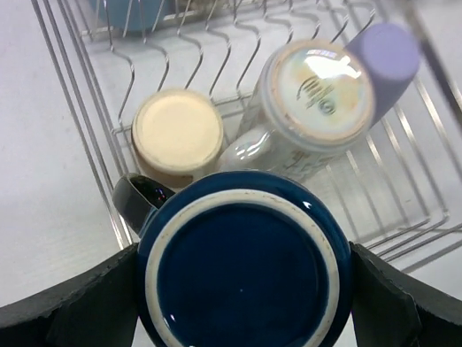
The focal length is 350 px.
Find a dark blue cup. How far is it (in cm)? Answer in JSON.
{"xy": [245, 281], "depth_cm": 12.3}
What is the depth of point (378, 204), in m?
0.390
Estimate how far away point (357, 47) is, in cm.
27.4
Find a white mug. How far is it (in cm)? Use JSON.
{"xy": [310, 106], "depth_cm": 23.6}
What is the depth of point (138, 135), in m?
0.238
